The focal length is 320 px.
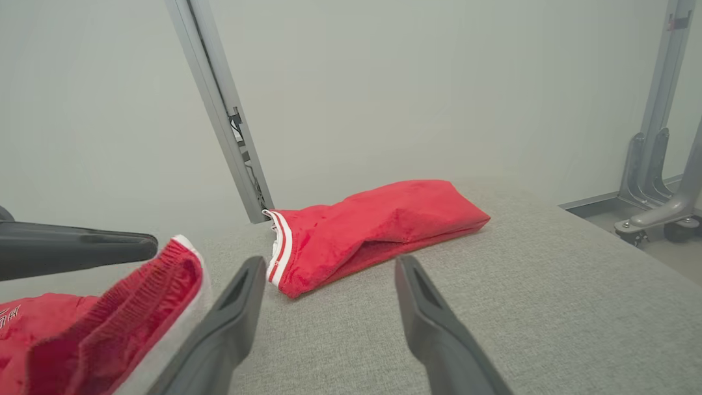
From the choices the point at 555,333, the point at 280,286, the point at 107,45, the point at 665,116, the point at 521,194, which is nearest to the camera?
the point at 555,333

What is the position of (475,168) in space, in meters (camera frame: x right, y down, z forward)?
(0.304, -0.069, 0.820)

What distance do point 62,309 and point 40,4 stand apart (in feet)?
1.92

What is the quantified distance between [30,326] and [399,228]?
0.33m

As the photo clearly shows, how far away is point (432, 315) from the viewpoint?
7.8 centimetres

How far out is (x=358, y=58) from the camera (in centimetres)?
68.2

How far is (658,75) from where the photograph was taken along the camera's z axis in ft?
2.65

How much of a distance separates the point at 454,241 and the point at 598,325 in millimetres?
131

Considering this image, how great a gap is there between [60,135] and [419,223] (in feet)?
2.38

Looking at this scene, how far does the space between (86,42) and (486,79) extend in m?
0.79

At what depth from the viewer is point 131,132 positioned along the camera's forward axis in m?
0.63

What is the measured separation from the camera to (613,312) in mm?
221

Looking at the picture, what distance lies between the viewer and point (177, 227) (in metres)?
0.71

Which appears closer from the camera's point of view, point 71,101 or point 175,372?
point 175,372

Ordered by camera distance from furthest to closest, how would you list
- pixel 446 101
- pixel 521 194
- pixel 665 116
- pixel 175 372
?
pixel 665 116 > pixel 446 101 > pixel 521 194 > pixel 175 372

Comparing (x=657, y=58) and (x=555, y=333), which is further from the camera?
(x=657, y=58)

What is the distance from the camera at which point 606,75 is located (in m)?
0.80

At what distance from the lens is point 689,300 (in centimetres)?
22.2

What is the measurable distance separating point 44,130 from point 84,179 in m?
0.11

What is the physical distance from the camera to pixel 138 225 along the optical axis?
690 millimetres

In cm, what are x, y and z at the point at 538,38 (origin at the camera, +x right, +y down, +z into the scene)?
(39.4, -33.3, 73.8)

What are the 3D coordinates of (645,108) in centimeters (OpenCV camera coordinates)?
(72.4, -21.8, 84.6)

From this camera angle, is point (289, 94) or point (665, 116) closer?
point (289, 94)
